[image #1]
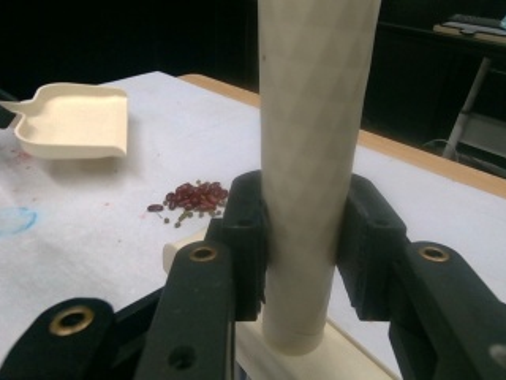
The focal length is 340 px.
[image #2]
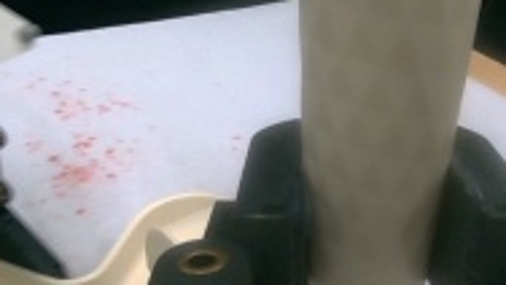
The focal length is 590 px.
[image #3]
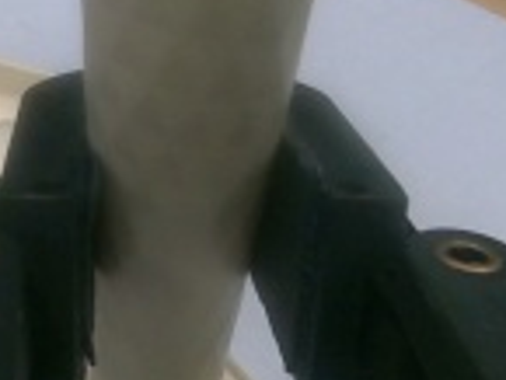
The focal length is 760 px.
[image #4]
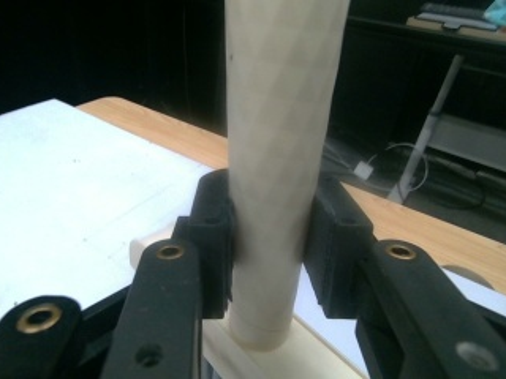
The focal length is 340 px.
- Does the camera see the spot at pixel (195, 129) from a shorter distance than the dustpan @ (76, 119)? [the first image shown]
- No
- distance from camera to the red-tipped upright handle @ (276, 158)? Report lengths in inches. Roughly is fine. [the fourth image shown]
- 3 inches
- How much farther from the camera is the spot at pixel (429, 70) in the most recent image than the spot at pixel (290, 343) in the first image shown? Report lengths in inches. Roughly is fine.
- 48 inches
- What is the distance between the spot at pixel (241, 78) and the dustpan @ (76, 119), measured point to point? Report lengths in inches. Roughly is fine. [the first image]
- 60 inches
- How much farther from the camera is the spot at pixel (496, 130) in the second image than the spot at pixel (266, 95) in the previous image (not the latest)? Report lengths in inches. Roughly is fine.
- 13 inches
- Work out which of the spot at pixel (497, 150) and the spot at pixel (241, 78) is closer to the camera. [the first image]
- The spot at pixel (497, 150)
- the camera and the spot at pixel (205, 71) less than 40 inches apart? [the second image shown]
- Yes
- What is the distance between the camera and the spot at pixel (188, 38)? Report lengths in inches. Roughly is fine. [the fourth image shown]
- 56 inches
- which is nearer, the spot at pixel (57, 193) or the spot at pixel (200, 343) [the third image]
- The spot at pixel (57, 193)
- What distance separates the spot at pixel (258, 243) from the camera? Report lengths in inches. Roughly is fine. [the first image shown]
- 3 inches
